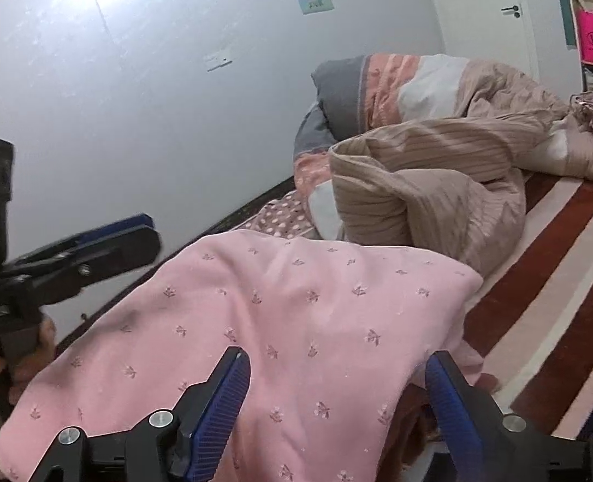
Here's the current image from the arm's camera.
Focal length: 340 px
<question>How far away from the viewer does point <439, 249> sit? Roughly is fine. Reply in plain English.</question>
<answer>The distance from the camera to point <439, 249> is 0.5 meters.</answer>
<question>How far away from the viewer does point <180, 230> sit? Roughly is fine. Reply in plain English.</question>
<answer>The distance from the camera to point <180, 230> is 2.0 meters.</answer>
<question>How far away from the viewer does point <198, 51> sit? Roughly is fine. Reply in plain English.</question>
<answer>The distance from the camera to point <198, 51> is 1.7 meters.</answer>
